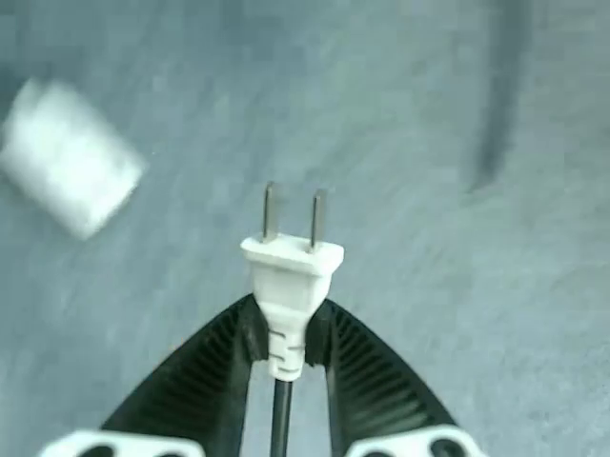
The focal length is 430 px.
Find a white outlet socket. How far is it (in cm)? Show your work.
Location: (68, 157)
Endpoints: (28, 195), (100, 112)
Size in the image = √((100 - 28)² + (195 - 112)²) = 110 px
Physical size ≈ 5.1 cm
Distance from the camera = focal length · physical size / size in the image = 430 · 5.1 / 110 = 19.9 cm
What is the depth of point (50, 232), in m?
0.205
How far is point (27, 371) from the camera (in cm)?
21.4
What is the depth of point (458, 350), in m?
0.252
